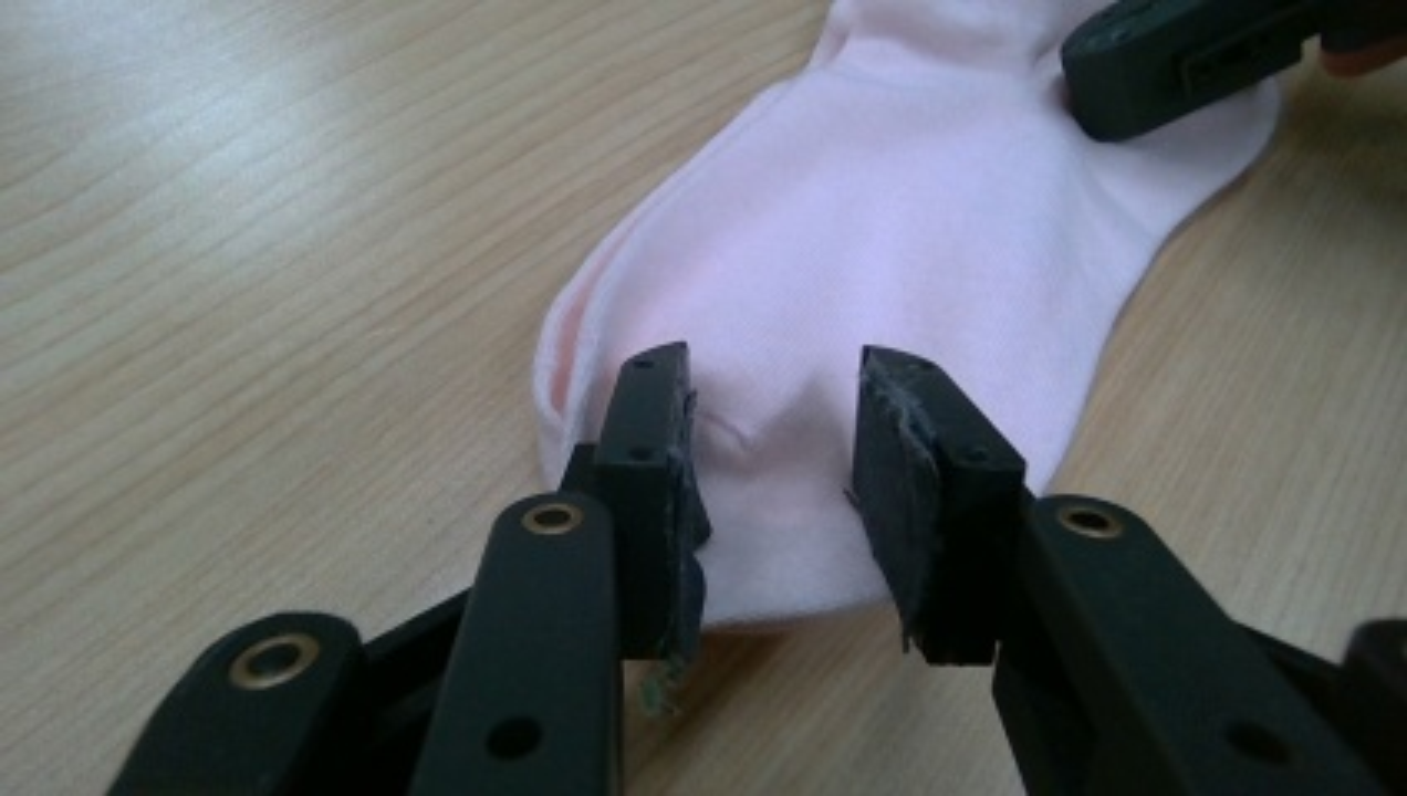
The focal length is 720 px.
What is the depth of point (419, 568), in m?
0.10
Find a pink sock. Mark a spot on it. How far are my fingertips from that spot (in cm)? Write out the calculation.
Where the fingertips would meet: pixel (768, 411), depth ≈ 11.2 cm
Pink sock: pixel (900, 213), depth ≈ 13.4 cm
Forward = object depth − fingertip depth = 13.4 − 11.2 = 2.2 cm
Right of the fingertips ≈ 2.7 cm
Down from the fingertips ≈ -3.6 cm
Distance = √(forward² + right² + down²) = √(2.2² + 2.7² + (-3.6)²) = 5.0 cm
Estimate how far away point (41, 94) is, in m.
0.14
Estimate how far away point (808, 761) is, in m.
0.10
